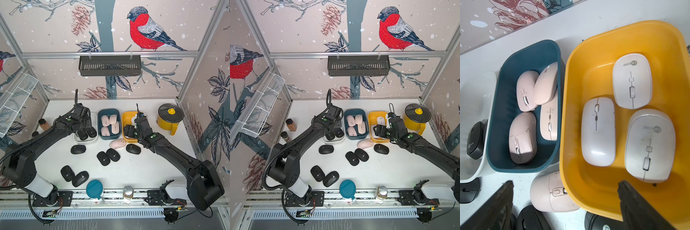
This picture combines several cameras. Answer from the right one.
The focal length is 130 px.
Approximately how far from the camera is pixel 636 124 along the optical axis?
194 millimetres

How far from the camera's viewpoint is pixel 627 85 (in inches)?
8.54

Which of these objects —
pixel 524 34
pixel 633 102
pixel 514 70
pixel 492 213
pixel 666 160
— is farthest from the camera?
pixel 524 34

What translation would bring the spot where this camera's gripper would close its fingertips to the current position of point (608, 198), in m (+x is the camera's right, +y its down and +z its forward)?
(0.051, 0.057, 0.087)

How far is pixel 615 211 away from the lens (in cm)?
14.9

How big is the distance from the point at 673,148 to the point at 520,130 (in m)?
0.253

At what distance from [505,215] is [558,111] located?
0.467 feet

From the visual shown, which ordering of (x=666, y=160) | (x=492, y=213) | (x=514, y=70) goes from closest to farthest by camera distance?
(x=492, y=213) < (x=666, y=160) < (x=514, y=70)

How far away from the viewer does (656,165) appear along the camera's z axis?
17.9cm

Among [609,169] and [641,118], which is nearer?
[641,118]

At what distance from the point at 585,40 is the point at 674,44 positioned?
0.128m

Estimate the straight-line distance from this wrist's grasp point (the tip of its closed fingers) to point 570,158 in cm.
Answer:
10.3

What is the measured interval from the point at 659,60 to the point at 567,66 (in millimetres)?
155

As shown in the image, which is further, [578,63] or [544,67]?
[544,67]

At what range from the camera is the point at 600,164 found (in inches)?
8.29

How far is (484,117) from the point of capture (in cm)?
36.8

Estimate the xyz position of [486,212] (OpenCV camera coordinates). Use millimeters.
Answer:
(-46, 47, 63)

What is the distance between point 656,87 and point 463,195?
0.460m

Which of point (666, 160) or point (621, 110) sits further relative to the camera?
point (621, 110)

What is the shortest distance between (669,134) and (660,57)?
12.1 centimetres

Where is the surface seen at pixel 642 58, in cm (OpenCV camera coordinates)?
(11.0, -8.7, 21.9)

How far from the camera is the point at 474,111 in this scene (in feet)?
1.221

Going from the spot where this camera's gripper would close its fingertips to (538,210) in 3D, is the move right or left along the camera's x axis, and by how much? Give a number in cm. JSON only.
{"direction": "left", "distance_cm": 5.7}

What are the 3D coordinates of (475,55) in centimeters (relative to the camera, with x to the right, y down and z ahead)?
(-41.6, -23.1, 50.4)

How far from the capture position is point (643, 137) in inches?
7.34

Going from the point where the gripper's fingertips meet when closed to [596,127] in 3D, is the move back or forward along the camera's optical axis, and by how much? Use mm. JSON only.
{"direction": "forward", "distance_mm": 121}

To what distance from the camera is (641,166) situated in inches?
7.31
